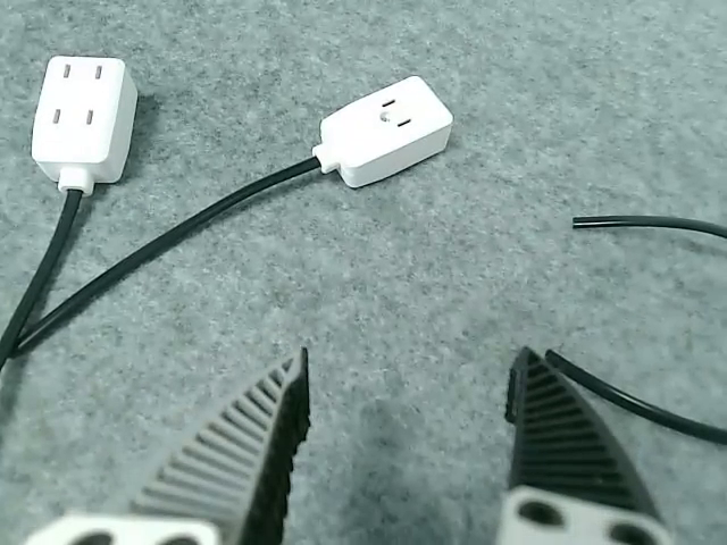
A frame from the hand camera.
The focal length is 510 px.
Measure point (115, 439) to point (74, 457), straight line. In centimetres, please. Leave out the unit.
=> 1.2
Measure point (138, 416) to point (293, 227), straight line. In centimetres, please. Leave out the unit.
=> 8.6
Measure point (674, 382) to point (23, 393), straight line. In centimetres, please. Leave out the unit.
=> 22.1
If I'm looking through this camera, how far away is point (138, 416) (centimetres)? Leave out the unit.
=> 16.2
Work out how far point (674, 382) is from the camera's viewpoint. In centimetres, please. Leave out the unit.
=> 18.5
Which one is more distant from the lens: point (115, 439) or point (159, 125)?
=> point (159, 125)
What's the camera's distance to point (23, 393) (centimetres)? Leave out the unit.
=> 16.2
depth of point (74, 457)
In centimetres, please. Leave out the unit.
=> 15.5
